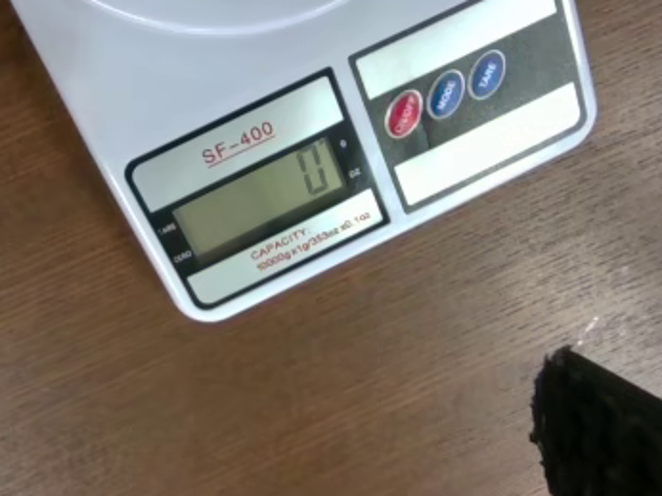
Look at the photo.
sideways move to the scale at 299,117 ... right by 14 mm
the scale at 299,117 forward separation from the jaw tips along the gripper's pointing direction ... 103 mm
